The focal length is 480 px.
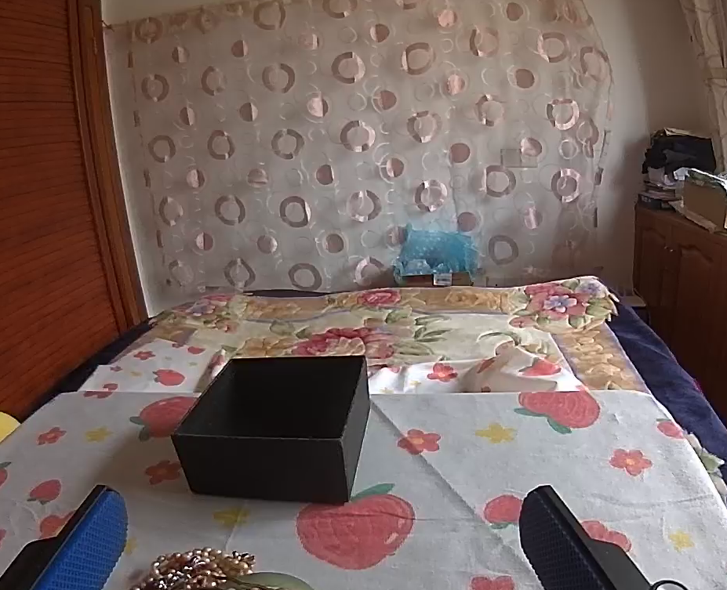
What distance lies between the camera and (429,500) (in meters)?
0.312

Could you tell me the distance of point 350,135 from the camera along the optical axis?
6.828 ft

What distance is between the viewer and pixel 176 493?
334mm

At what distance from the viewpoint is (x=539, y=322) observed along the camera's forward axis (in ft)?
4.240

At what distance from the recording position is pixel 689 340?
155.7cm

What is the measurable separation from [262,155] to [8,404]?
1579 millimetres

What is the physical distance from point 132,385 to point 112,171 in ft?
5.056

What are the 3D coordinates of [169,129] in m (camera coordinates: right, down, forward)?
(-0.919, -0.830, 2.124)

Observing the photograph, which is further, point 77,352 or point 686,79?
point 686,79

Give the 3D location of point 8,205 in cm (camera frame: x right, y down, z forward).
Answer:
(-84.5, -24.9, 92.7)

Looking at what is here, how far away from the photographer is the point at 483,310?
4.551 feet

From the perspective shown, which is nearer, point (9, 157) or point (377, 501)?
point (377, 501)

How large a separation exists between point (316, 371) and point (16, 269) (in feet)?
3.173

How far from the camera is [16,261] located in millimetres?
957

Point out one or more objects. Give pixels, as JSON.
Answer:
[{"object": "box", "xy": [278, 432]}]

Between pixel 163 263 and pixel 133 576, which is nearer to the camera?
pixel 133 576

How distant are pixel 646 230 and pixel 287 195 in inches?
65.10

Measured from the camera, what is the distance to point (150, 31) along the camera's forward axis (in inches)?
77.89
